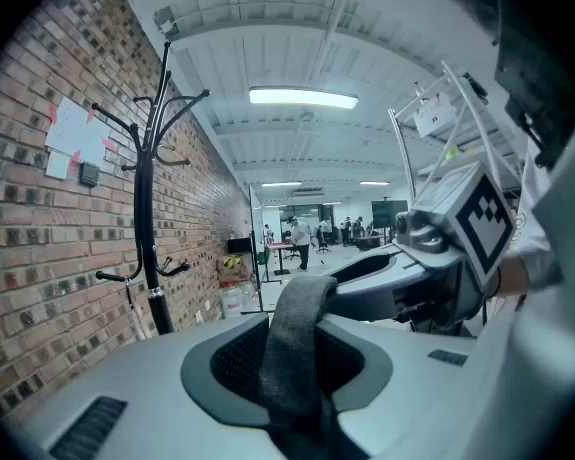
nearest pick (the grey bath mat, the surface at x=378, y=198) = Not in this picture
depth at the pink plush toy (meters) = No pink plush toy in this image
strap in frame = Yes
